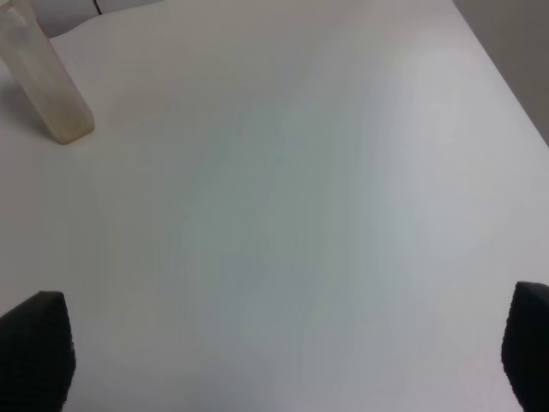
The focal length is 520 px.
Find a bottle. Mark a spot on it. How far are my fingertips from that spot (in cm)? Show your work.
Where the fingertips would meet: pixel (287, 336), depth ≈ 12.0 cm
Bottle: pixel (45, 81), depth ≈ 48.6 cm
Forward = object depth − fingertip depth = 48.6 − 12.0 = 36.6 cm
Right of the fingertips ≈ -21.5 cm
Down from the fingertips ≈ -14.5 cm
Distance = √(forward² + right² + down²) = √(36.6² + (-21.5)² + (-14.5)²) = 44.9 cm
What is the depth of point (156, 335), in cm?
38.8
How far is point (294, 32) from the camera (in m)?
0.614
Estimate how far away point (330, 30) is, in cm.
60.8
